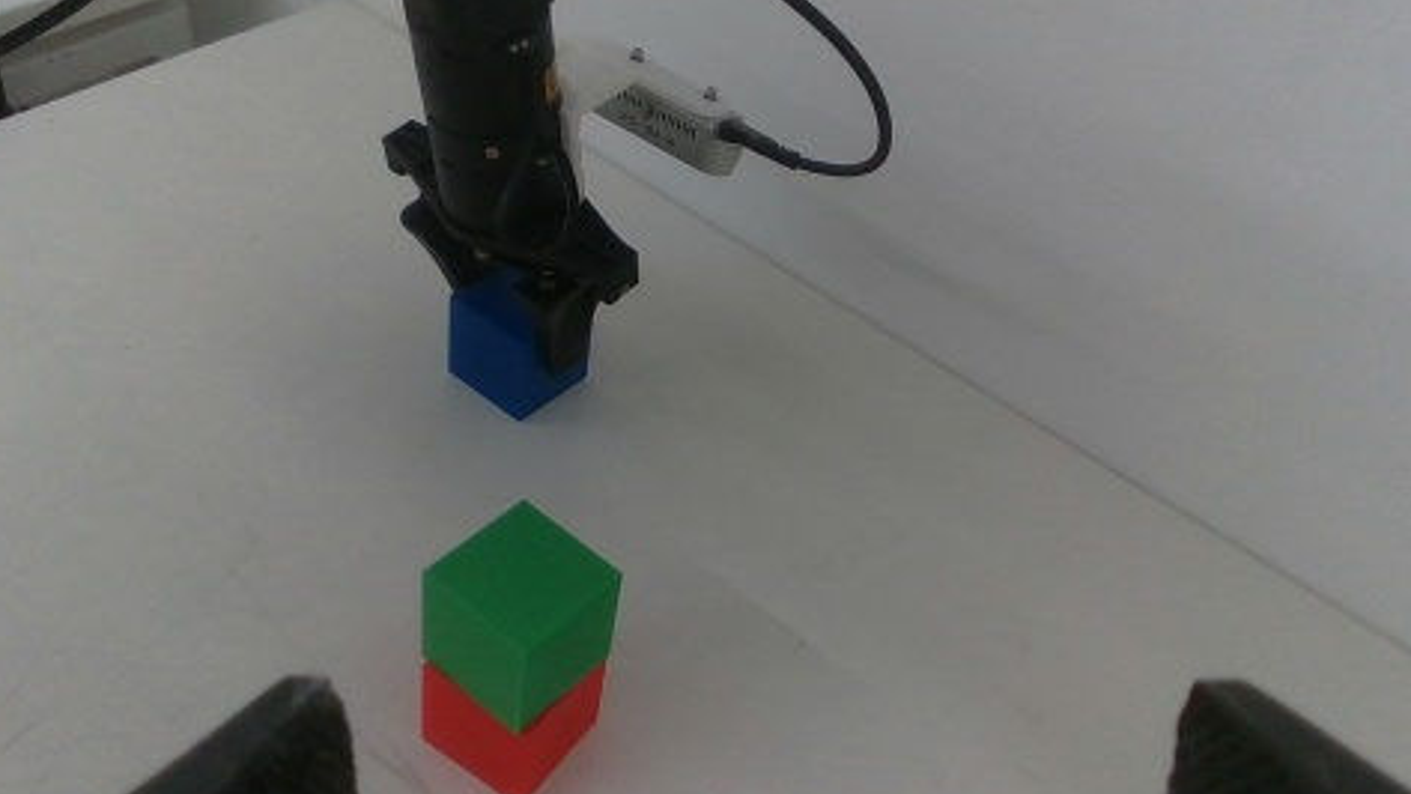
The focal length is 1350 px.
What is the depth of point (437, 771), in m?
0.526
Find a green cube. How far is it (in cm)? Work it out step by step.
Position in the image: (523, 589)
Opposite edges: (455, 683), (578, 544)
Size in the image = sqrt((578 - 455)^2 + (683 - 544)^2) = 186 px
Actual size ≈ 6.8 cm
Distance from the camera = focal length * actual size / size in the image = 1350 * 6.8 / 186 = 49.4 cm
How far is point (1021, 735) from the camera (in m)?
0.582
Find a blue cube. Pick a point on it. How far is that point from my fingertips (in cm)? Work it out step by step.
Where the fingertips would meet: pixel (774, 768), depth ≈ 11.9 cm
Blue cube: pixel (496, 362), depth ≈ 64.7 cm
Forward = object depth - fingertip depth = 64.7 - 11.9 = 52.8 cm
Right of the fingertips ≈ -10.4 cm
Down from the fingertips ≈ -5.4 cm
Distance = sqrt(forward^2 + right^2 + down^2) = sqrt(52.8^2 + (-10.4)^2 + (-5.4)^2) = 54.1 cm
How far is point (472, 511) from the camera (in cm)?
61.9
